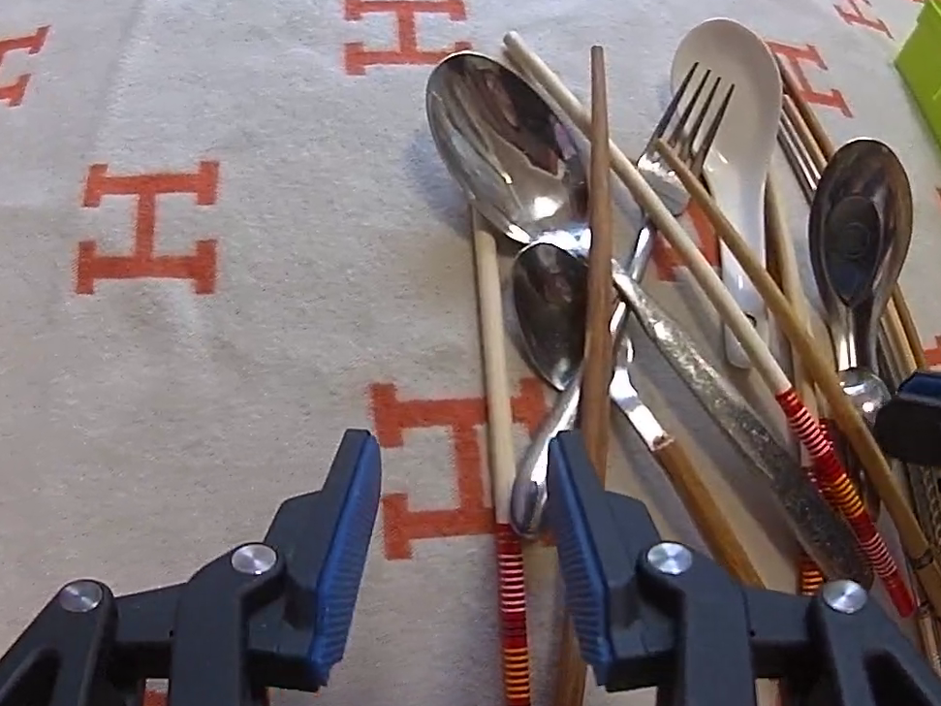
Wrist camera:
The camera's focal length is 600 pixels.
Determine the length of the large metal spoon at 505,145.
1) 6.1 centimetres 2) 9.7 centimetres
1)
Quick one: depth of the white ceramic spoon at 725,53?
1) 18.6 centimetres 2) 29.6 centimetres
1)
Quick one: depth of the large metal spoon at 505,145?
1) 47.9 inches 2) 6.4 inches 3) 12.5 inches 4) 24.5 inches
2)
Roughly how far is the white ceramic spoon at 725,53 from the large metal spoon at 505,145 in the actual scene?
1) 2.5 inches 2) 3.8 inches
2)
